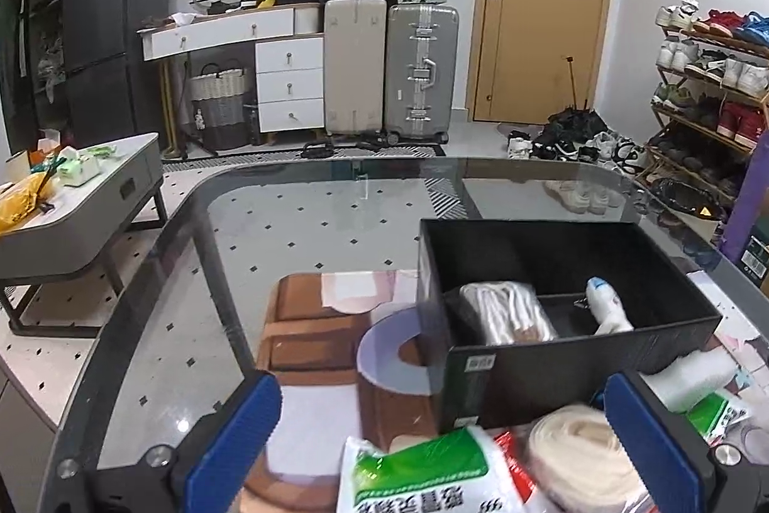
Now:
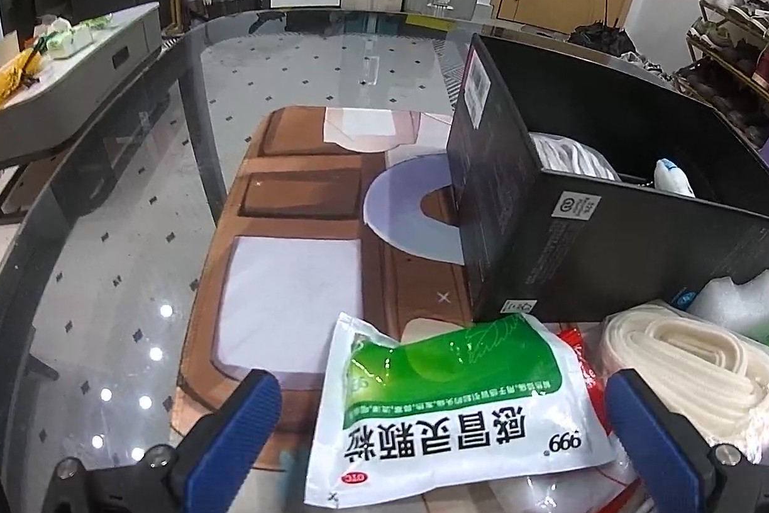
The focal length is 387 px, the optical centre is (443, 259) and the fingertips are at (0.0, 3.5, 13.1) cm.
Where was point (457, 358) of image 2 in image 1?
[420, 460]
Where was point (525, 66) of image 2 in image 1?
[457, 238]
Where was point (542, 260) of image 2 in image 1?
[470, 394]
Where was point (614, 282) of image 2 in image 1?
[531, 398]
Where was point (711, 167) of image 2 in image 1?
[637, 274]
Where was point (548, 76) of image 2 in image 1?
[483, 237]
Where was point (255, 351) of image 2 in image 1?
[293, 462]
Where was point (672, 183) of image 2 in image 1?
[599, 299]
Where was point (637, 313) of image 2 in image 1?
[556, 415]
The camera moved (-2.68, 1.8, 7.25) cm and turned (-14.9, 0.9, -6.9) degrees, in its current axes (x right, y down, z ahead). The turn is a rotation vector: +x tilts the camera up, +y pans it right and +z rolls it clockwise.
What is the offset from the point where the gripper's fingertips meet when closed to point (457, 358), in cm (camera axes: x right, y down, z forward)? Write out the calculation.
In image 1: (420, 460)
Lens distortion: too large to triangulate
Depth by eye ≈ 11.3 cm
Right of the camera = (x − centre x) × depth / focal length = (457 − 443) × 11.3 / 387 = 0.4 cm
Down from the camera = (y − centre y) × depth / focal length = (358 − 259) × 11.3 / 387 = 2.9 cm
Offset = (right, down, depth) − fingertips = (0.4, 2.9, 11.3) − (0.0, 3.5, 13.1) = (0.4, -0.6, -1.8) cm
If I closed now, would that point be between the fingertips? yes
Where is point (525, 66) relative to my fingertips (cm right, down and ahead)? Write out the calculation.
In image 1: (457, 238)
Lens distortion: too large to triangulate
Depth by eye ≈ 18.1 cm
Right of the camera ≈ 4.3 cm
Down from the camera ≈ -10.1 cm
Offset = (right, down, depth) − fingertips = (4.3, -10.1, 18.1) − (0.0, 3.5, 13.1) = (4.3, -13.6, 5.0) cm
If I closed now, would that point be between the fingertips? no
